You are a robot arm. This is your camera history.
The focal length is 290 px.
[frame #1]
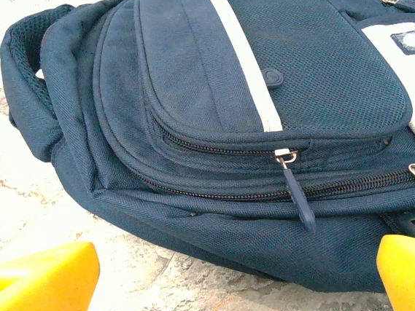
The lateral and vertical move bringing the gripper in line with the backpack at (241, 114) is 0.3 cm to the right and 2.3 cm up.
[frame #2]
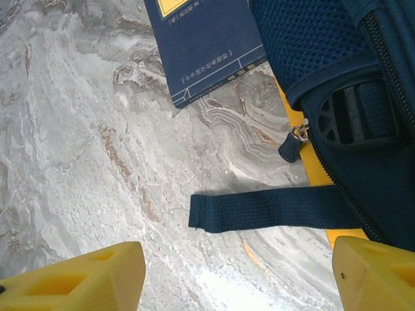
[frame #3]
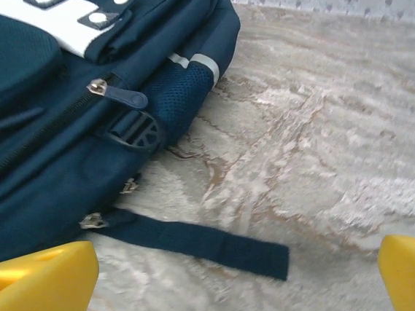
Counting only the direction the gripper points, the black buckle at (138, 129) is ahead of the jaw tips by 12.2 cm.
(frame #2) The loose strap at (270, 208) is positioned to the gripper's right.
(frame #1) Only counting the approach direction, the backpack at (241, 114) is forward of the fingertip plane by 7.0 cm.
